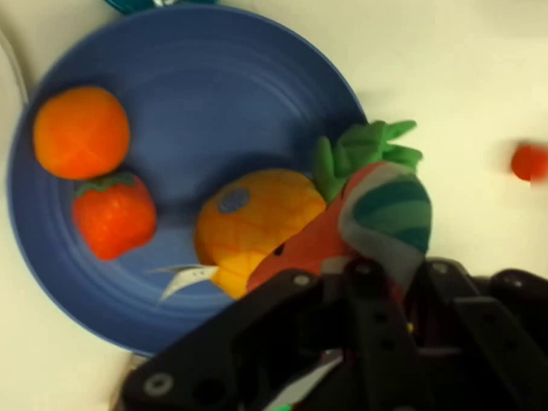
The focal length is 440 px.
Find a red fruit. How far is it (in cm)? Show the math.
Location: (115, 220)
Edges: (103, 190), (130, 249)
Apparent size = sqrt((130 - 103)^2 + (249 - 190)^2) = 65 px
Actual size ≈ 4.4 cm
Depth = focal length * actual size / apparent size = 440 * 4.4 / 65 = 29.8 cm
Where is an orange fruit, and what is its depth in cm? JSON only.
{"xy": [81, 133], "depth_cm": 25.7}
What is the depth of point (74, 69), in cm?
26.8
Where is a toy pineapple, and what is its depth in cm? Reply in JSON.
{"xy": [253, 211], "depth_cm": 26.8}
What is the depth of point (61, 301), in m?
0.30
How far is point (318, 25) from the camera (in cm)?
32.8
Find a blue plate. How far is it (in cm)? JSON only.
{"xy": [193, 91], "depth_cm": 31.3}
